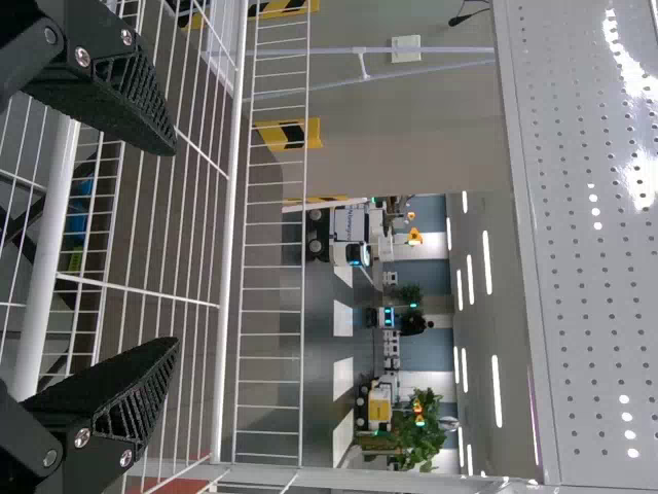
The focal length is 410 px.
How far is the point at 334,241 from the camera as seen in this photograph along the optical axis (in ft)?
15.079

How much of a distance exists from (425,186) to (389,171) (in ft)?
0.951

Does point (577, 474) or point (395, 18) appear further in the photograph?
point (395, 18)

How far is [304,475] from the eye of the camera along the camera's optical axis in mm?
425

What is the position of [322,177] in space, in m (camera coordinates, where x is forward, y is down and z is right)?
(2.071, -0.342, -0.057)

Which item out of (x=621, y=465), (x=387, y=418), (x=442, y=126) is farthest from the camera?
(x=387, y=418)

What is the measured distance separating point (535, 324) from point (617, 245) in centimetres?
12.4

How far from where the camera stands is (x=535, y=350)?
1.368ft

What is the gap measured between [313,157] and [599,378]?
5.148 feet

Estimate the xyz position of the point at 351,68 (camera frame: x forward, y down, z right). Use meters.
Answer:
(1.702, -0.743, 0.074)

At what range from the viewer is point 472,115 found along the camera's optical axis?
1.543 meters

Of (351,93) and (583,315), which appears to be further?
(351,93)

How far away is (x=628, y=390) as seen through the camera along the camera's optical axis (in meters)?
0.396

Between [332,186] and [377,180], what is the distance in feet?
0.824

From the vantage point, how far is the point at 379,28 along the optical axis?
1716mm

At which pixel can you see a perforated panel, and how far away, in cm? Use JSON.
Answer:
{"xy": [587, 258], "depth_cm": 43.0}

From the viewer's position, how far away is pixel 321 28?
5.830 feet

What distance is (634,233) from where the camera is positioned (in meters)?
0.429
